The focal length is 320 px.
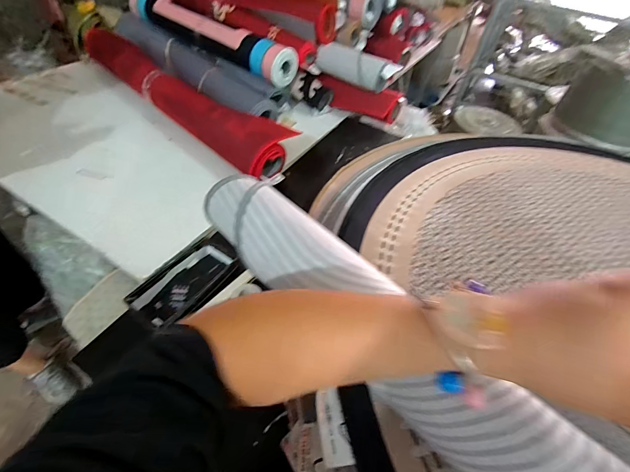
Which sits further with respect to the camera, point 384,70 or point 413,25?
point 413,25

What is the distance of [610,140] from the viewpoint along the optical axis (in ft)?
4.679

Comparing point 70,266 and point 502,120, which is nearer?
point 70,266

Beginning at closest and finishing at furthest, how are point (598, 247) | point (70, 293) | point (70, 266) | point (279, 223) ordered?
point (279, 223) → point (598, 247) → point (70, 266) → point (70, 293)

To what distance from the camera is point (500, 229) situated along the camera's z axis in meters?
0.533

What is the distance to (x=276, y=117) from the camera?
1157 millimetres

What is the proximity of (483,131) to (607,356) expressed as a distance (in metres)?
2.171

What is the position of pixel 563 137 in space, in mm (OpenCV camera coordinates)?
(1221, -482, 1576)

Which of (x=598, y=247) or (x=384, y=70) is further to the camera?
(x=384, y=70)

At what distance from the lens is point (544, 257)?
1.609 feet

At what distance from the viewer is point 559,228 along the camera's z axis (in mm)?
539

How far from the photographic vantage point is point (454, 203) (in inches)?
22.34

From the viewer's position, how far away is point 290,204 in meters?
0.385

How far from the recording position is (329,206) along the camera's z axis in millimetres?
645

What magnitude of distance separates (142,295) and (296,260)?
474 millimetres

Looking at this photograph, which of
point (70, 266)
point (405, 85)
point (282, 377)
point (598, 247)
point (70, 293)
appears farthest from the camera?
point (405, 85)

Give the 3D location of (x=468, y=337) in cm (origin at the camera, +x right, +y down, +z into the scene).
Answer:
(8.3, 5.5, 17.3)

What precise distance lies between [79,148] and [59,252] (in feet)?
1.071

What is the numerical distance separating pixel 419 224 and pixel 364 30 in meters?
1.145

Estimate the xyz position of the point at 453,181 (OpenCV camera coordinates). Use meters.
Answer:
(0.263, -0.103, 0.611)

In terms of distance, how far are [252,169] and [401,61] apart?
39.72 inches

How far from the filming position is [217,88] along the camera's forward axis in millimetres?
1265

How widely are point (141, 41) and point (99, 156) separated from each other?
96.9 cm
